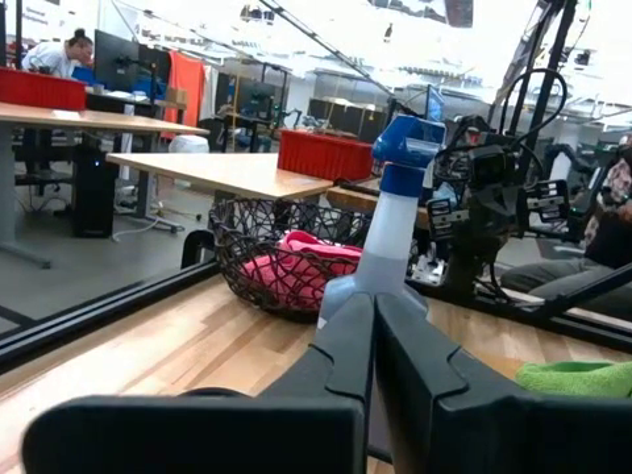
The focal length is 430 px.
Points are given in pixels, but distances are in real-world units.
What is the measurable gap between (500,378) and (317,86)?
5.499 meters

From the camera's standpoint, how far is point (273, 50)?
5.174m

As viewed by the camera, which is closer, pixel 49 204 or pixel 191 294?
pixel 191 294

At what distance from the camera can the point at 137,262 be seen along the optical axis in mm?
2917

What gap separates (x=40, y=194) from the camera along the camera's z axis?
361.3cm

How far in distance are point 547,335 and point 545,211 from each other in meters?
0.242

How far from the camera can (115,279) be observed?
2609 mm

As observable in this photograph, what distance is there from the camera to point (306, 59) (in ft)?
16.915

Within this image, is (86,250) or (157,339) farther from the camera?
(86,250)

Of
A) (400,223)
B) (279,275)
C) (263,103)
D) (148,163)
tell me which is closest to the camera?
(400,223)

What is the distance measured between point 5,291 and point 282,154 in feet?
5.190

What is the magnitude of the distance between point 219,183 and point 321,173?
0.725m

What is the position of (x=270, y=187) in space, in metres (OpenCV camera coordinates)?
(-0.171, -0.187, 1.637)

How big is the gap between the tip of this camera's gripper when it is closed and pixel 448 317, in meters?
0.604

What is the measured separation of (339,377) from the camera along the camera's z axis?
64 millimetres

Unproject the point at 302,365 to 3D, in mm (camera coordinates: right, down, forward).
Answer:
(-2, 20, 68)

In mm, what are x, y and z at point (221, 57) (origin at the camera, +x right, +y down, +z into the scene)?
(-1134, -2175, 5226)

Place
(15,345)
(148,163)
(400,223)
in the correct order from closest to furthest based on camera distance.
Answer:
(400,223), (15,345), (148,163)

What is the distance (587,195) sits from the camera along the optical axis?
1.815ft

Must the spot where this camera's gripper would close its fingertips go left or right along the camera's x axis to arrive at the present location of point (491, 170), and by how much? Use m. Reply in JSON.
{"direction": "right", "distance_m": 0.222}

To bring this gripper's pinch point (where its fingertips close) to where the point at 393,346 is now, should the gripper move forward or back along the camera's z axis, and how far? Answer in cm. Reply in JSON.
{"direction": "back", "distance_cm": 2.7}

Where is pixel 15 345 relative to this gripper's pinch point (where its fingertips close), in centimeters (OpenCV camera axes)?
(-29.0, 7.9, 29.0)

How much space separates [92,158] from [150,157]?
165.5 cm

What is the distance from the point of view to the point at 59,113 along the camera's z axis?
106.09 inches

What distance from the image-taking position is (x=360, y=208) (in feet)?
6.036

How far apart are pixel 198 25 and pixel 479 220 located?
17.643 ft
